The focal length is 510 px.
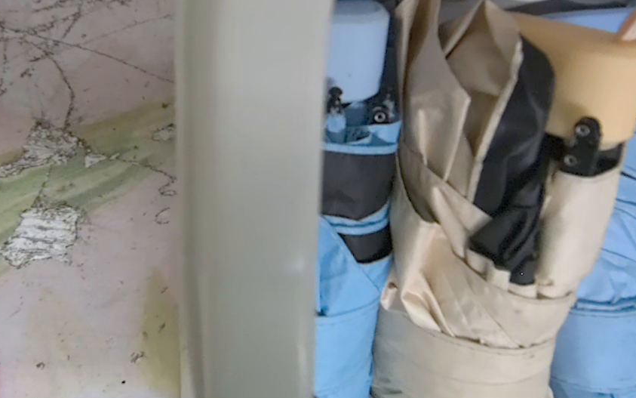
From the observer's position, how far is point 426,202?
15.1 cm

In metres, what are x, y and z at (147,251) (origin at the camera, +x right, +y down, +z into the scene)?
(-0.068, 0.019, 0.197)

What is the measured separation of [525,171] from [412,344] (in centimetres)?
6.4

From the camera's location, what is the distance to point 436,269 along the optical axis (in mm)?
158

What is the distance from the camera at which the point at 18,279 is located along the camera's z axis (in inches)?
6.99

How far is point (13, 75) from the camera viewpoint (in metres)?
0.158

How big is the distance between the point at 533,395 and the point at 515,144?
86mm

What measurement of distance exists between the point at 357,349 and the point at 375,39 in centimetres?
9.2

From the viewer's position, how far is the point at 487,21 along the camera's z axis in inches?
5.33

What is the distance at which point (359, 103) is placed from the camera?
0.463ft

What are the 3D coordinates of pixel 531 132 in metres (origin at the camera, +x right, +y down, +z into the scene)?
(0.053, -0.017, 0.136)

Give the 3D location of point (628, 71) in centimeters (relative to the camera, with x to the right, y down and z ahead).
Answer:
(7.7, -3.1, 13.6)

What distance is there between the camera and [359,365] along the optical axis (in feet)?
0.578

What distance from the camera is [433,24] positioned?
0.141 m

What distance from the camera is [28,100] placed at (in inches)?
6.39
